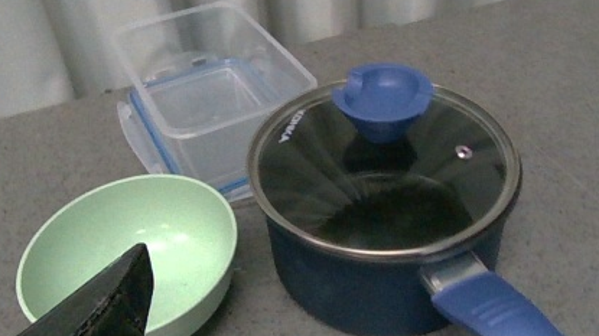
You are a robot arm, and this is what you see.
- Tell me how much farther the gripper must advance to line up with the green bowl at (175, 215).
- 25.1 cm.
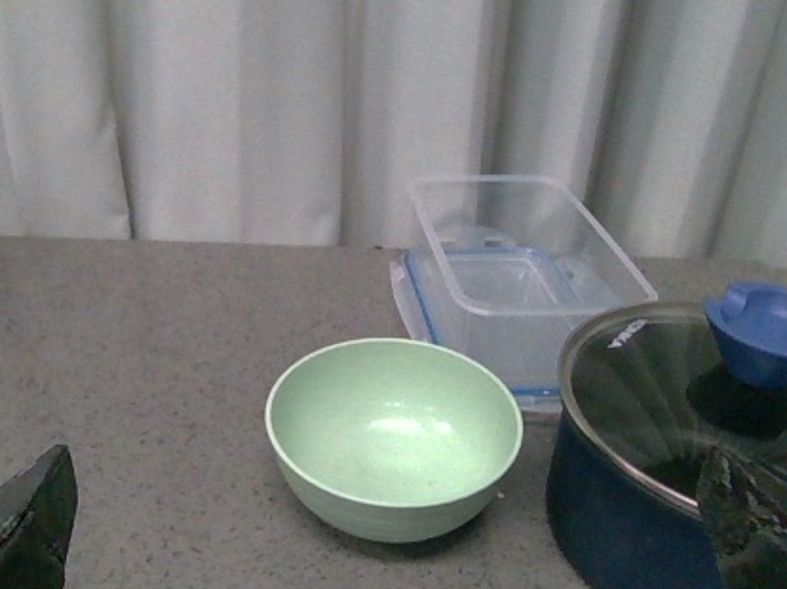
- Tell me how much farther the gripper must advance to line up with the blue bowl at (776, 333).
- 20.3 cm.
